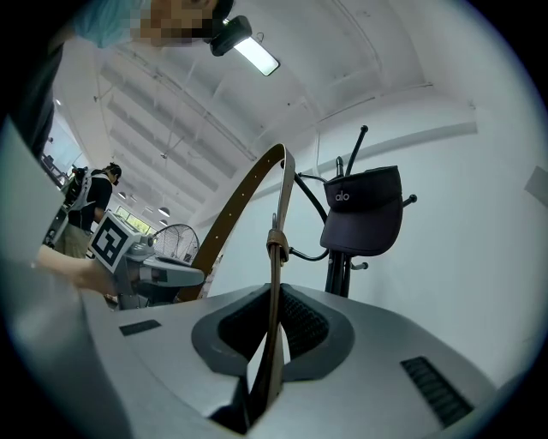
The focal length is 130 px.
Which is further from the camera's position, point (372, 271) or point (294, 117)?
point (294, 117)

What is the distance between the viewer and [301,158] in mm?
1246

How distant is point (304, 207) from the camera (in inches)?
35.65

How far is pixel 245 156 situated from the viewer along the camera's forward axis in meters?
2.593

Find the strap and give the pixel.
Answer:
(272, 257)

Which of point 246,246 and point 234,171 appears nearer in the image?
point 246,246

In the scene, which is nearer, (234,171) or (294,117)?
(294,117)

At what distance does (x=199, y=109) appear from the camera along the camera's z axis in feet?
5.817

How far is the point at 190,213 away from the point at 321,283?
5159 millimetres

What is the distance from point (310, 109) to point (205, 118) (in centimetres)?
190.7

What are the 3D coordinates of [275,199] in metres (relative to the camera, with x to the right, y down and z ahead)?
(-0.001, -0.199, 1.269)

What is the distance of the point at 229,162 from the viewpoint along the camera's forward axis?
300.8 cm

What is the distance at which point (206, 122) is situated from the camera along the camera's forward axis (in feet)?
6.824

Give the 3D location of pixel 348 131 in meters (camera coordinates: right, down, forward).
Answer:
(0.672, -0.803, 0.958)

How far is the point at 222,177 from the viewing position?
3.330 metres

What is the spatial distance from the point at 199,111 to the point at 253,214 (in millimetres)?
2332

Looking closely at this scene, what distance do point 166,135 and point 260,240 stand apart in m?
3.702

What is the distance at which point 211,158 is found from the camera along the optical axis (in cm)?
284.5
